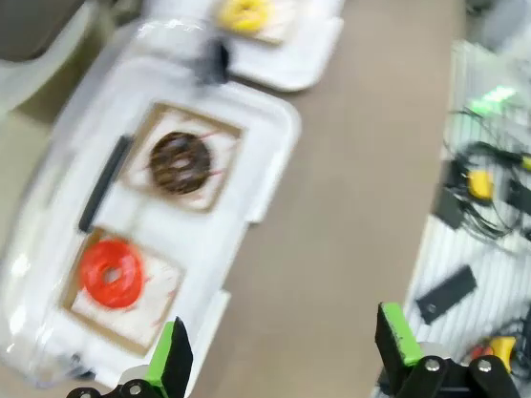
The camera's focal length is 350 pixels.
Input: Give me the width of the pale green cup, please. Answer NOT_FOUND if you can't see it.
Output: NOT_FOUND
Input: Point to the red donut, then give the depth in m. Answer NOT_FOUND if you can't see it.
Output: [111, 272], 0.429 m
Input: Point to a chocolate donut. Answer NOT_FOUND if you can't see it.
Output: [180, 162]
